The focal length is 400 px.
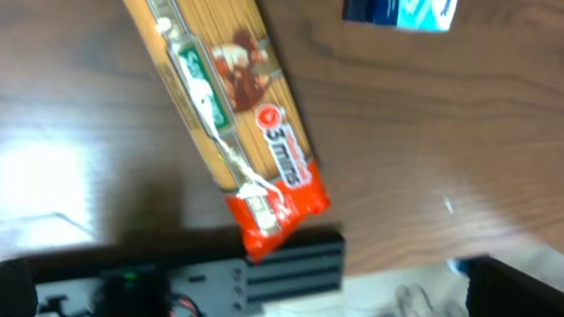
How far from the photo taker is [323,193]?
0.357 m

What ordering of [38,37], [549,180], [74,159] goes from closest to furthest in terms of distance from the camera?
[38,37] < [74,159] < [549,180]

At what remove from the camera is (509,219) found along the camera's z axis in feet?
1.592

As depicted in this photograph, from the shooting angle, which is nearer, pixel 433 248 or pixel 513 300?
pixel 513 300

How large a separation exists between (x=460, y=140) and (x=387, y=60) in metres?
0.128

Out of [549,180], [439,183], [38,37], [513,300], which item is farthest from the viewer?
[549,180]

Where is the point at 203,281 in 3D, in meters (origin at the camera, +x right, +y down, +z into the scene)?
(-0.070, 0.109, 0.354)

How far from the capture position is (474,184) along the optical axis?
0.448m

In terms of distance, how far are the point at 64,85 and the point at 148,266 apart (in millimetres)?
160

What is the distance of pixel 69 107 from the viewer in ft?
0.957

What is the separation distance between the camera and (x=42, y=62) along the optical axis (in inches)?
10.85

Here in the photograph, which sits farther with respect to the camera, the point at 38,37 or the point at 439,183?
the point at 439,183

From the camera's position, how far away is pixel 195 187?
13.61 inches

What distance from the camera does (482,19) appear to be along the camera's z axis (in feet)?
1.242

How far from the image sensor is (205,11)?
0.270 meters

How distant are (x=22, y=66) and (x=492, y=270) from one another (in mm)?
307

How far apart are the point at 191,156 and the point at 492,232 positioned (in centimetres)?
37.0

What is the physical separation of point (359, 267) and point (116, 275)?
24.6cm

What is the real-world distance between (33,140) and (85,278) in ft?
0.381

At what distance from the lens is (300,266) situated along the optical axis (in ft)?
1.270

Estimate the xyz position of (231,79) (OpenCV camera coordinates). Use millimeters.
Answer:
(-37, -58, 291)

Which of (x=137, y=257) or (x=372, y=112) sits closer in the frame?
(x=137, y=257)

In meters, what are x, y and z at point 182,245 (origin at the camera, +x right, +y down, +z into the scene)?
(-0.090, 0.078, 0.361)
